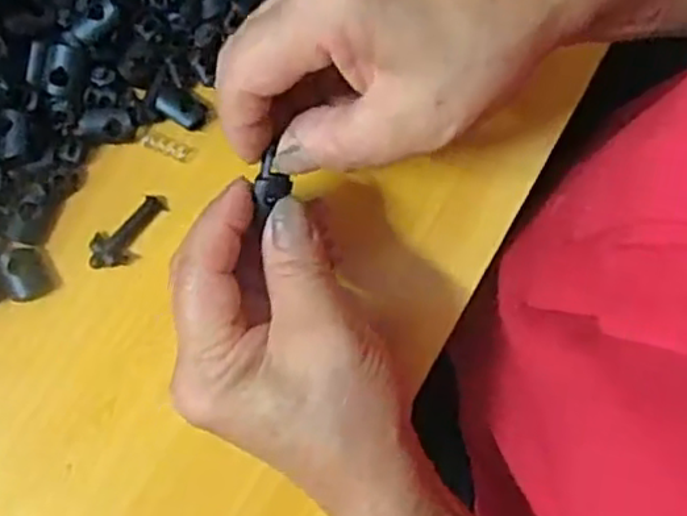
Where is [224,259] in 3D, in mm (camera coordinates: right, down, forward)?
(-40, 0, 269)

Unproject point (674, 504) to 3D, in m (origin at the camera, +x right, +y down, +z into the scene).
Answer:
(0.079, 0.059, 0.198)

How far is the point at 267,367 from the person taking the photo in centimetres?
25.4

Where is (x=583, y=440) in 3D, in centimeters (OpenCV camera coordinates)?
(7.1, 5.4, 24.3)

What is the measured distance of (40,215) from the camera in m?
0.322

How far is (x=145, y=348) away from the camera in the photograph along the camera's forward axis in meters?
0.321

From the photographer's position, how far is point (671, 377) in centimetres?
21.2

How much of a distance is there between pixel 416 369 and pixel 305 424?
8.0 cm

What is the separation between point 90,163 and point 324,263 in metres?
0.115

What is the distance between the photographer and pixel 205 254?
0.874 feet

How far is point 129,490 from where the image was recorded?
1.011 ft

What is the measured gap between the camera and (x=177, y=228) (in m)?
0.330

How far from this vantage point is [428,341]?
32.6cm

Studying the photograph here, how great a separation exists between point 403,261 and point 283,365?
10.0 cm

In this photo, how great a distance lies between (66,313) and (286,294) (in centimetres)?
10.9

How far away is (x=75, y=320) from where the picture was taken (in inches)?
12.69
